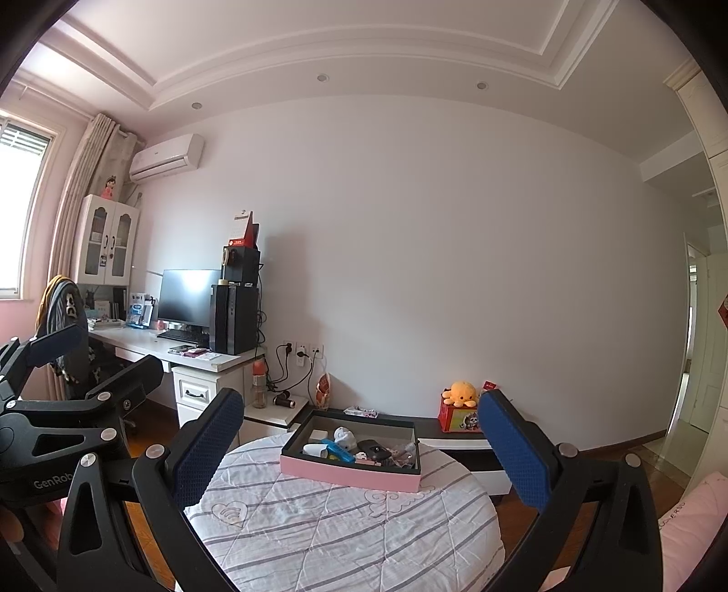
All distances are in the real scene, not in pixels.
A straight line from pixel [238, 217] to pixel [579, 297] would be seven feet long.
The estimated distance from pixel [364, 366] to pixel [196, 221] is five feet.
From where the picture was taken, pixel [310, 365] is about five feet away.
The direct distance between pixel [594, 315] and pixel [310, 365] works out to six feet.
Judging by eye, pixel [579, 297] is five feet from the camera.
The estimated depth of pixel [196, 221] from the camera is six feet.
